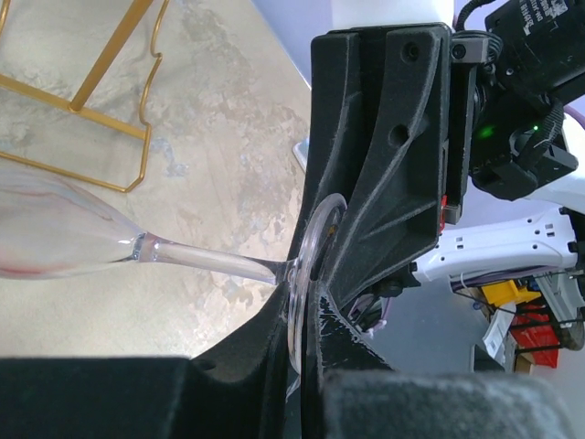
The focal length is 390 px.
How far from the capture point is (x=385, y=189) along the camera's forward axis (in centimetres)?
17.5

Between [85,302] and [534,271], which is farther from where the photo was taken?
[534,271]

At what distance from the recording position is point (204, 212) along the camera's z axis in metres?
0.52

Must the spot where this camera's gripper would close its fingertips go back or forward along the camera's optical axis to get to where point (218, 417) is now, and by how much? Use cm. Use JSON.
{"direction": "back", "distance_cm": 10.2}

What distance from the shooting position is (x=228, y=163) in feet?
1.88

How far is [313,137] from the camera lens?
17.9 cm

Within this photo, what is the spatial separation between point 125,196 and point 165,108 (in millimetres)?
140

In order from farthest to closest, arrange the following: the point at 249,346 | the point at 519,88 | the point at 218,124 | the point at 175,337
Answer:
1. the point at 218,124
2. the point at 175,337
3. the point at 519,88
4. the point at 249,346

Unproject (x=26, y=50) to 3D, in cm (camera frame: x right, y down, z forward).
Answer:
(-28.3, -18.1, 44.5)

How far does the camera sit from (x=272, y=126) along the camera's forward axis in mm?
654

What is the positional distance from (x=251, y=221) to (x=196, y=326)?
0.17 meters

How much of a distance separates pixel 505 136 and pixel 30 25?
500 mm

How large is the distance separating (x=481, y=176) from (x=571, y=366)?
2.90 metres

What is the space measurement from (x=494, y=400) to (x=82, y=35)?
0.58 m

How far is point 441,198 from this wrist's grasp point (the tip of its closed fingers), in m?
0.08

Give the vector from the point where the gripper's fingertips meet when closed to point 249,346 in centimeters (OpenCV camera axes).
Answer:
(-1.5, 0.2, -6.1)

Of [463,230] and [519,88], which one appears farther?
[463,230]

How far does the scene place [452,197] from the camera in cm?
19.4

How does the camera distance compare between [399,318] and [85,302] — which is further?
[399,318]

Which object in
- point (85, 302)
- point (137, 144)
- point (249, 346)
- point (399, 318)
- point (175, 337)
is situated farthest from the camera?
point (399, 318)

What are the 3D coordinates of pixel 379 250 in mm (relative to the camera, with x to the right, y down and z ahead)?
(41, 14, 181)

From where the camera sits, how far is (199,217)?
0.52 metres

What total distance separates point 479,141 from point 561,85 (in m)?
0.06

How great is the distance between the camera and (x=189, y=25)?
0.60 m

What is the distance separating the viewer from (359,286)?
0.568 feet

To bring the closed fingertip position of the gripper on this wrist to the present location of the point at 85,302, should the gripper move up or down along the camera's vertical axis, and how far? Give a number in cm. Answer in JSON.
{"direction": "down", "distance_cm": 5.6}

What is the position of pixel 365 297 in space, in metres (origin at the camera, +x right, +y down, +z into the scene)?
(0.120, 0.129, 0.638)
